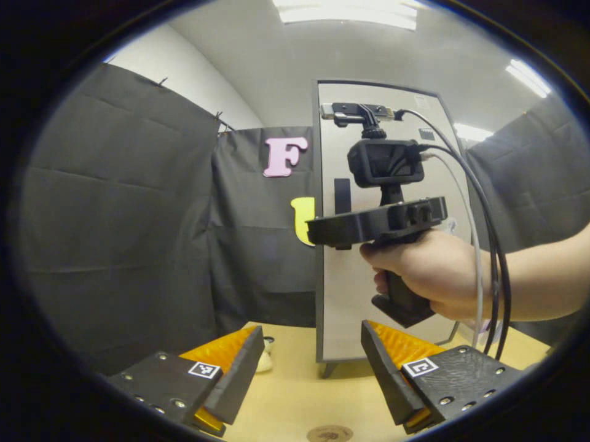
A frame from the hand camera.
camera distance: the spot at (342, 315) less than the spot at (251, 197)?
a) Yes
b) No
a
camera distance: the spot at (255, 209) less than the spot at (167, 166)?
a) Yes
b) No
b
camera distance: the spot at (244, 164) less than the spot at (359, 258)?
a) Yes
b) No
b
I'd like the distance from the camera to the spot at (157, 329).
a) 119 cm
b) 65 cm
b
